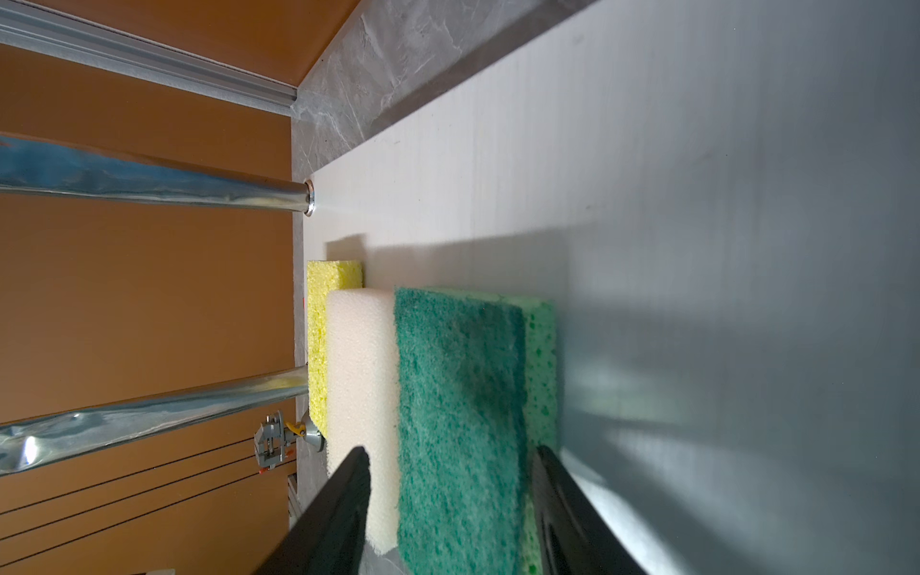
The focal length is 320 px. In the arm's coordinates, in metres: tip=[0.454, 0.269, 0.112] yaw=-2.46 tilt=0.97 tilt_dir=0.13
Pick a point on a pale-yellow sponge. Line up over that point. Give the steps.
Pale-yellow sponge: at (330, 276)
Spot straight below the gripper: (483, 450)
Error right in the image ≈ -0.143 m
Error up in the image ≈ 0.050 m
Image right, in the arm's axes = (cos(yaw), sin(yaw)) = (cos(-2.46), sin(-2.46)) = (-0.777, -0.630)
Image up, in the arm's axes = (-sin(yaw), cos(yaw)) = (0.630, -0.777)
Move = error right × image right + error up × image up = -0.143 × (-0.777, -0.630) + 0.050 × (0.630, -0.777) = (0.143, 0.051) m
New position = tip + move = (0.454, 0.269) + (0.143, 0.051) = (0.597, 0.320) m
Length of the move = √(0.143² + 0.051²) = 0.152 m
Lined up before moving (within 0.02 m)? 0.152 ≥ 0.02, so no
